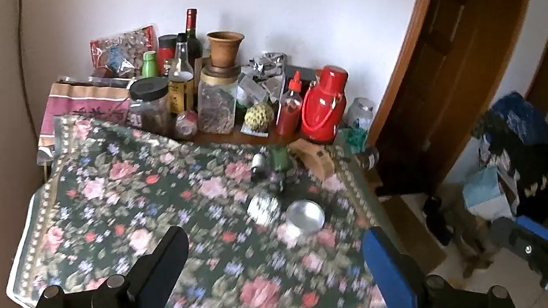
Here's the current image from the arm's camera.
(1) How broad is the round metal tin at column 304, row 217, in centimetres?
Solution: 7.4
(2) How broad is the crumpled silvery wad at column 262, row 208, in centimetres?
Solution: 5.6
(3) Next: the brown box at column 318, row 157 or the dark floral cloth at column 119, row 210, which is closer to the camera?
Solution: dark floral cloth
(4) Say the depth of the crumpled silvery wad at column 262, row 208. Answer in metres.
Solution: 0.431
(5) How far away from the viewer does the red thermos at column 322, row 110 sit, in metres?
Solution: 0.592
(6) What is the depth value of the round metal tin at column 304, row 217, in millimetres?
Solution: 466
